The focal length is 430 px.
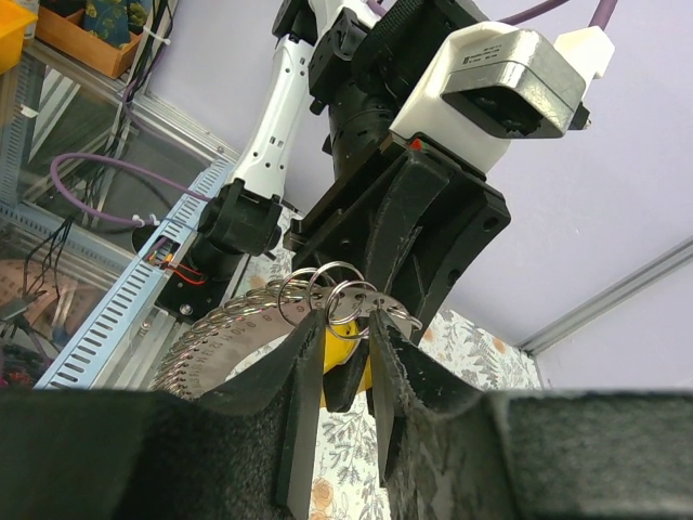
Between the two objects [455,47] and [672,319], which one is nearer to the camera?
[455,47]

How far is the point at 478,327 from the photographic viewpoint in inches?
36.90

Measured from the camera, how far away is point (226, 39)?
67.9 cm

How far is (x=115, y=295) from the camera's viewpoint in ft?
1.58

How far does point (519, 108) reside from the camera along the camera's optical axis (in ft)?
0.53

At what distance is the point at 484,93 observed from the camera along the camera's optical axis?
161mm

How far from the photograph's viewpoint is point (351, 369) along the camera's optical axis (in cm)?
19.2

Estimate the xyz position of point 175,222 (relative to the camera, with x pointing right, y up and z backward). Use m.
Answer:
(-0.248, 0.060, -0.601)

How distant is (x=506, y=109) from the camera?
0.17 meters

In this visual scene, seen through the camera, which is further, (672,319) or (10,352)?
(672,319)

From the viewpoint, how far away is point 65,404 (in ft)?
0.11

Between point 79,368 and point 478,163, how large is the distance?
416 millimetres

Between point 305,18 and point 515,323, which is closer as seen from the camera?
point 305,18

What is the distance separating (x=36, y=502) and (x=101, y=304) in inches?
19.96

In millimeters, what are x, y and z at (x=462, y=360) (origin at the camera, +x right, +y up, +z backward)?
(218, -185, -821)

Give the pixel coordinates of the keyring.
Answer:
(338,290)

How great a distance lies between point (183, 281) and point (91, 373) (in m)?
0.16

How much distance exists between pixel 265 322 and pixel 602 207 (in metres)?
0.84
